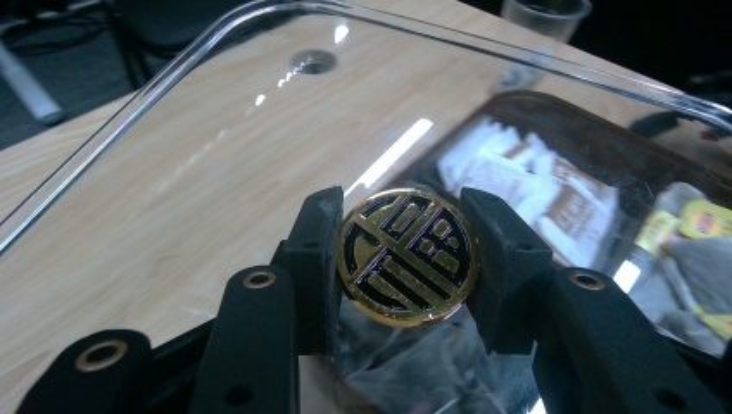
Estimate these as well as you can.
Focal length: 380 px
Depth order question: does the spot at pixel 332,121 come after the spot at pixel 570,295 going away from the camera? Reply YES or NO.

YES

Given 30 inches, is the spot at pixel 373,73 nearer the camera than that? Reply YES or NO.

YES

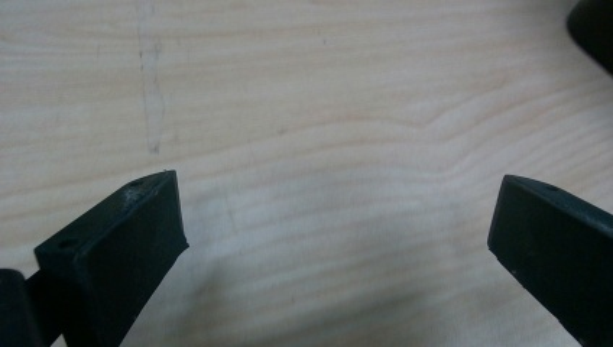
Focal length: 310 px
Given 10 inches, is the spot at pixel 263,55 nearer the camera than that? Reply YES or NO.

YES

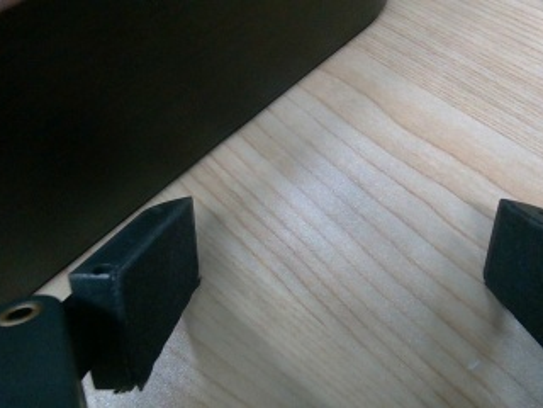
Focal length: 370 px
Given 11 inches, is the spot at pixel 394,31 nearer the camera than that? Reply YES or NO.

YES

